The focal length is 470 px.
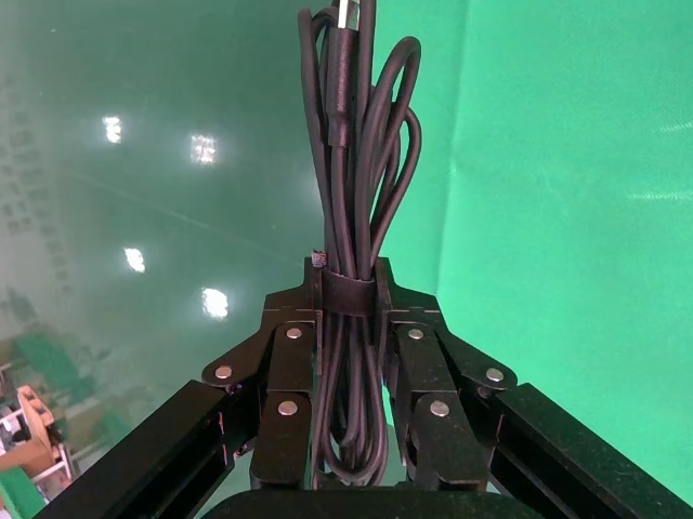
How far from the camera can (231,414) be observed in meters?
0.103

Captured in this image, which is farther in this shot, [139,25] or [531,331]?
[139,25]

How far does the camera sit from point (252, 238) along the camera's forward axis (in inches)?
21.87

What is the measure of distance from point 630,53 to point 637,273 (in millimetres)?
139

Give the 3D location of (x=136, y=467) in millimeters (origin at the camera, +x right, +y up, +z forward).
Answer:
(-37, -37, 81)

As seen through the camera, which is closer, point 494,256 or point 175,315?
point 494,256

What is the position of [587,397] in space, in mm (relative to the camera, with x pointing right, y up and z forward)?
(187, -108, 375)

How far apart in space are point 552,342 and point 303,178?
270 mm

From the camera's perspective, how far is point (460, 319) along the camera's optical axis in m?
0.419

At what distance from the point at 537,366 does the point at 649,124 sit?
0.196m

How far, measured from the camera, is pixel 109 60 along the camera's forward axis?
0.610 metres

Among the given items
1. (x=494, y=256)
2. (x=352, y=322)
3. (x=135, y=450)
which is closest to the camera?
(x=135, y=450)

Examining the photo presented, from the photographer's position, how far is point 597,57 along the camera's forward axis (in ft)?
0.971

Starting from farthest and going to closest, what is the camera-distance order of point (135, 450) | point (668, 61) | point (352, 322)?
1. point (668, 61)
2. point (352, 322)
3. point (135, 450)

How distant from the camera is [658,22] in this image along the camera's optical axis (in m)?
0.273

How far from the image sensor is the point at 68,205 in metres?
0.857

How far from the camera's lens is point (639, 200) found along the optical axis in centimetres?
30.9

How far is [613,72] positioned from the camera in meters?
0.294

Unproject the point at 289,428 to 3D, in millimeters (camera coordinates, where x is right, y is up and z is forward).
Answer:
(-11, -33, 90)

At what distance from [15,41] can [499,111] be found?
0.834m

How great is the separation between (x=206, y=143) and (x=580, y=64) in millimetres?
397

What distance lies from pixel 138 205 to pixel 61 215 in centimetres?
31.8
